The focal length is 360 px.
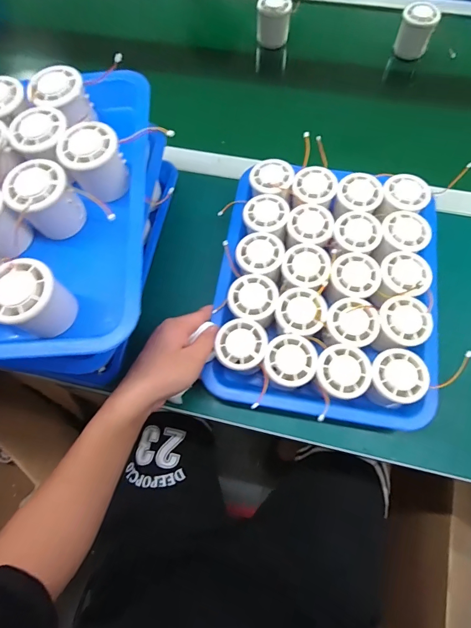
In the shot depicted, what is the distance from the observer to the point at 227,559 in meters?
0.525

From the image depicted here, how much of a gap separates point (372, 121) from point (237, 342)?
0.616m

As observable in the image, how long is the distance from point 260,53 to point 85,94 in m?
0.439

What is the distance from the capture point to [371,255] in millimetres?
427

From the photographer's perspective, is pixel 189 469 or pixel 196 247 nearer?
pixel 196 247

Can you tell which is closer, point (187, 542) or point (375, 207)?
point (375, 207)

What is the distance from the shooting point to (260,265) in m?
0.428

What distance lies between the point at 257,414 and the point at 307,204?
0.886 ft

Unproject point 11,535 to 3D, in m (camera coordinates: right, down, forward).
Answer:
(-0.203, 0.201, 0.324)

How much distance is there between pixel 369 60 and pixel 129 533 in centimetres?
91.6

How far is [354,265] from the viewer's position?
1.393 ft

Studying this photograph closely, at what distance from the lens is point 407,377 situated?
0.376m

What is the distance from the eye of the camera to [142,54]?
3.874ft

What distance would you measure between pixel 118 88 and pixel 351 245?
0.324m

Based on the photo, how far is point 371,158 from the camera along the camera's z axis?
2.548 ft

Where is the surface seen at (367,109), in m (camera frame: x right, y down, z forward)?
(0.268, -0.415, 0.726)

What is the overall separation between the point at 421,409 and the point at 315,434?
0.119 m

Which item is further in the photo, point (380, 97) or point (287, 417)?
point (380, 97)

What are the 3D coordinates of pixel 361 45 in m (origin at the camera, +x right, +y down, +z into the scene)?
(0.233, -0.497, 0.660)

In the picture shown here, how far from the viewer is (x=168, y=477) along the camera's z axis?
22.65 inches

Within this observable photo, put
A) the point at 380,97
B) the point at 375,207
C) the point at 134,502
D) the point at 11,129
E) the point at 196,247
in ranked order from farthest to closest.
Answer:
the point at 380,97, the point at 134,502, the point at 196,247, the point at 375,207, the point at 11,129

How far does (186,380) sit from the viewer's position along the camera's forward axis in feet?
1.216

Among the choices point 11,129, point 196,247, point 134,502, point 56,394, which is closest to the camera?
point 11,129
